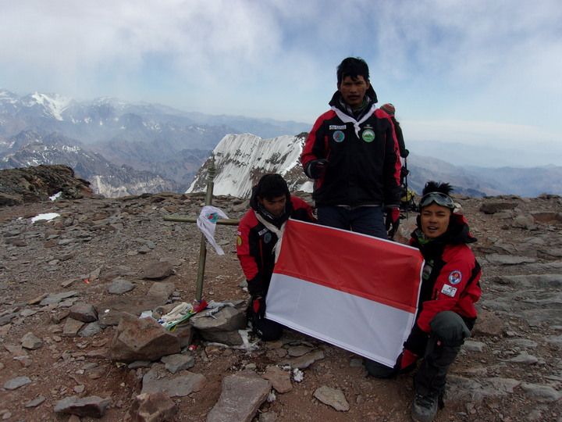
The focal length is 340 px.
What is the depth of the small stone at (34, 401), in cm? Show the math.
Opposite edges: (25, 407), (45, 398)
True span ≈ 24.5 cm
Span in pixels = √((45 − 25)² + (407 − 398)²) = 22 px
Depth = focal length × true span / span in pixels = 340 × 24.5 / 22 = 378.6 cm
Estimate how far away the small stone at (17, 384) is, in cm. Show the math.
Opposite edges: (3, 388), (29, 378)
True span ≈ 33.7 cm
Span in pixels = √((29 − 3)² + (388 − 378)²) = 28 px
Depth = focal length × true span / span in pixels = 340 × 33.7 / 28 = 409.2 cm
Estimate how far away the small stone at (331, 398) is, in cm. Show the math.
Opposite edges: (315, 390), (349, 407)
True span ≈ 43.0 cm
Span in pixels = √((349 − 315)² + (407 − 390)²) = 38 px
Depth = focal length × true span / span in pixels = 340 × 43.0 / 38 = 384.7 cm
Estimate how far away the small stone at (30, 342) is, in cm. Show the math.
Opposite edges: (20, 342), (42, 342)
True span ≈ 31.8 cm
Span in pixels = 42 − 20 = 22 px
Depth = focal length × true span / span in pixels = 340 × 31.8 / 22 = 491.5 cm
